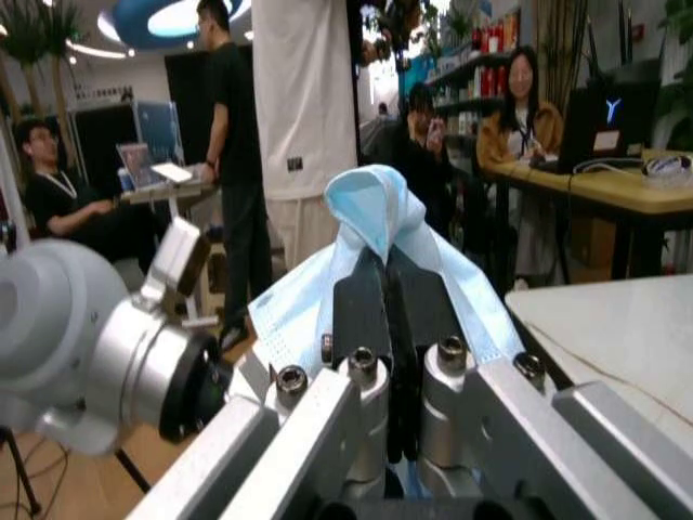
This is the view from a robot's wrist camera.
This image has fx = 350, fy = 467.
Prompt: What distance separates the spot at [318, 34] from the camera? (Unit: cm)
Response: About 98.1 cm.

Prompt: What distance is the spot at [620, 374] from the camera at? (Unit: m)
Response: Estimated at 0.354 m.

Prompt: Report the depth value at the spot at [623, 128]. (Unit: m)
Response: It's about 1.388 m away.

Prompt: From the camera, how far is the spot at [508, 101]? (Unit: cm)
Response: Its depth is about 217.7 cm.

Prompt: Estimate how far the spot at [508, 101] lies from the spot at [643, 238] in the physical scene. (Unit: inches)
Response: Just about 53.7 in.

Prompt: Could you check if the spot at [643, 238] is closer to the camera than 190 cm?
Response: yep

